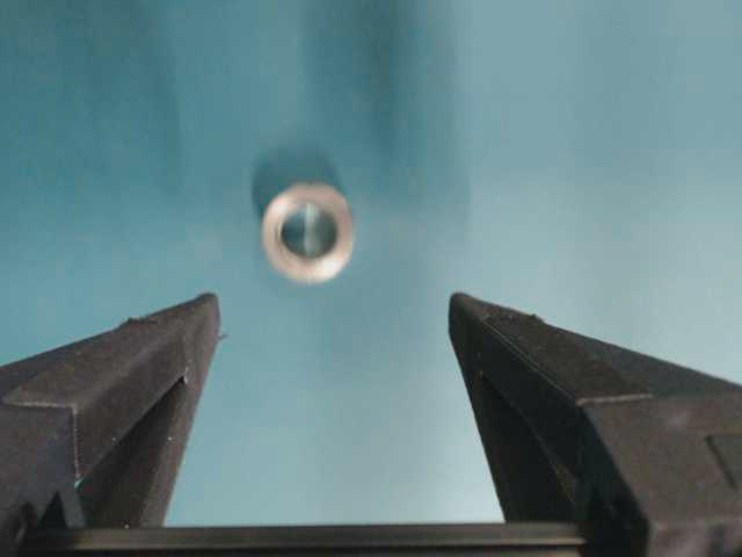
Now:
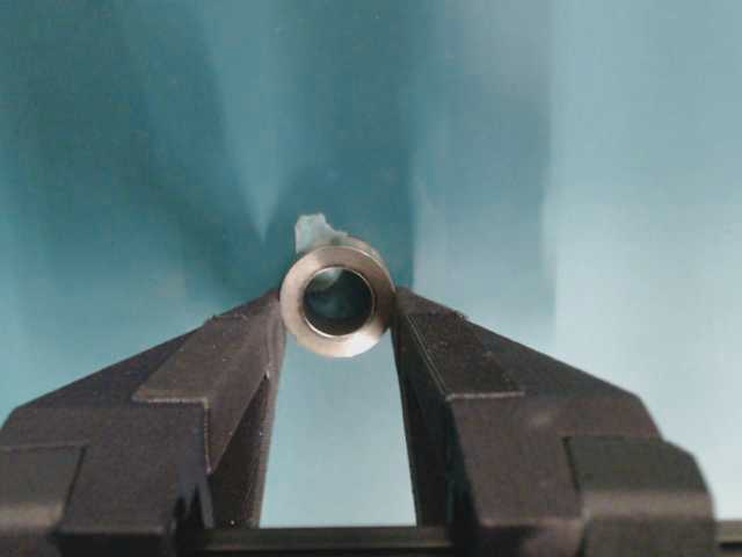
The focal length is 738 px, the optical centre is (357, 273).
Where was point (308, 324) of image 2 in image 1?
[287, 253]
